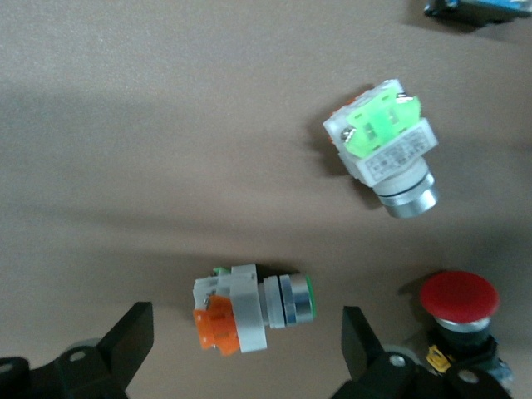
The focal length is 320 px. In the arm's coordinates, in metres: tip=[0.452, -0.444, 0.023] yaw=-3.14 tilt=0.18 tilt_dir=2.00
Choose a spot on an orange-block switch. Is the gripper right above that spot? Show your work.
Orange-block switch: at (246, 308)
Where the gripper would land: (248, 324)
Gap right in the image ≈ -0.001 m
Gap up in the image ≈ 0.011 m
Image right, in the arm's axes = (cos(yaw), sin(yaw)) = (cos(-3.14), sin(-3.14)) = (-1.000, -0.002)
Image up, in the arm's axes = (-sin(yaw), cos(yaw)) = (0.002, -1.000)
Move = gap right × image right + gap up × image up = -0.001 × (-1.000, -0.002) + 0.011 × (0.002, -1.000) = (0.001, -0.011) m
New position = tip + move = (0.452, -0.444) + (0.001, -0.011) = (0.453, -0.455) m
Length of the move = √(0.001² + (-0.011)²) = 0.011 m
Lined up (within 0.02 m)? 0.011 < 0.02, so yes
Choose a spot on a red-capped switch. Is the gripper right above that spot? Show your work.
Red-capped switch: at (459, 303)
Where the gripper would land: (248, 324)
Gap right in the image ≈ 0.113 m
Gap up in the image ≈ 0.005 m
Image right, in the arm's axes = (cos(yaw), sin(yaw)) = (cos(-3.14), sin(-3.14)) = (-1.000, -0.002)
Image up, in the arm's axes = (-sin(yaw), cos(yaw)) = (0.002, -1.000)
Move = gap right × image right + gap up × image up = 0.113 × (-1.000, -0.002) + 0.005 × (0.002, -1.000) = (-0.113, -0.005) m
New position = tip + move = (0.452, -0.444) + (-0.113, -0.005) = (0.339, -0.449) m
Length of the move = √((-0.113)² + (-0.005)²) = 0.113 m
Lined up (within 0.02 m)? 0.113 ≥ 0.02, so no
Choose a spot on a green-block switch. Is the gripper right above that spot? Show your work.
Green-block switch: at (383, 150)
Where the gripper would land: (248, 324)
Gap right in the image ≈ 0.060 m
Gap up in the image ≈ 0.088 m
Image right, in the arm's axes = (cos(yaw), sin(yaw)) = (cos(-3.14), sin(-3.14)) = (-1.000, -0.002)
Image up, in the arm's axes = (-sin(yaw), cos(yaw)) = (0.002, -1.000)
Move = gap right × image right + gap up × image up = 0.060 × (-1.000, -0.002) + 0.088 × (0.002, -1.000) = (-0.060, -0.088) m
New position = tip + move = (0.452, -0.444) + (-0.060, -0.088) = (0.392, -0.532) m
Length of the move = √((-0.060)² + (-0.088)²) = 0.107 m
Lined up (within 0.02 m)? 0.107 ≥ 0.02, so no
